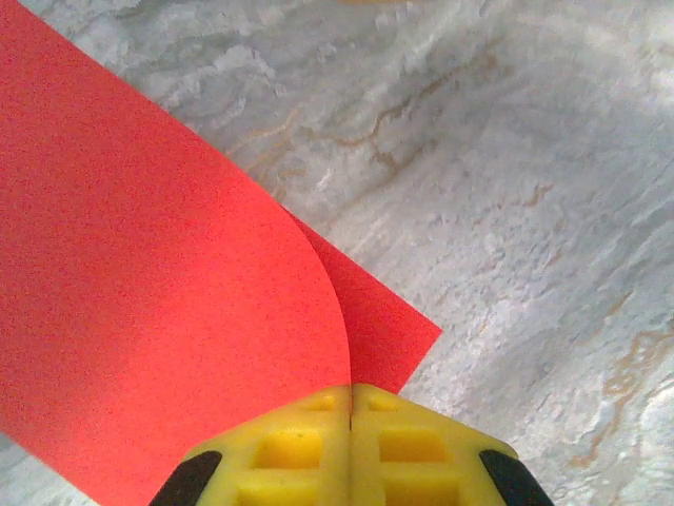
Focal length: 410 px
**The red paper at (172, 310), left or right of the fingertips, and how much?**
Around 52 mm left.

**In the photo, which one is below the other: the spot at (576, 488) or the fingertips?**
In the photo, the spot at (576, 488) is below the fingertips.

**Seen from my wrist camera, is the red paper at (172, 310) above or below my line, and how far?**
Just 4 mm up.

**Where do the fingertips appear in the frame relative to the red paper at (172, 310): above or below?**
In the frame, the fingertips are below the red paper at (172, 310).

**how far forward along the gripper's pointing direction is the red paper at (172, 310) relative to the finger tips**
Approx. 33 mm.

